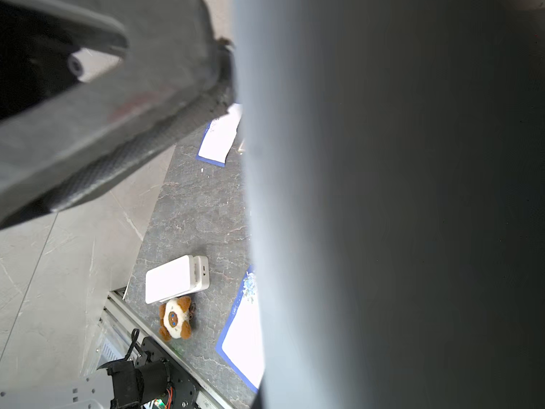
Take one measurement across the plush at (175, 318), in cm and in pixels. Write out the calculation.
Actual size: about 6.4 cm
Opposite edges: (160, 318), (189, 318)
Size in the image = 189 - 160 = 29 px
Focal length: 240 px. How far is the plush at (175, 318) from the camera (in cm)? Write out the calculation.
Distance = focal length * actual size / size in the image = 240 * 6.4 / 29 = 53.0 cm
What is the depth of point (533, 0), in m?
0.367
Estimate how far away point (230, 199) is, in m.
0.552
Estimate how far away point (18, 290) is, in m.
0.537
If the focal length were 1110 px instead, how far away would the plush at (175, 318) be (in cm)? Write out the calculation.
Distance = focal length * actual size / size in the image = 1110 * 6.4 / 29 = 245.0 cm
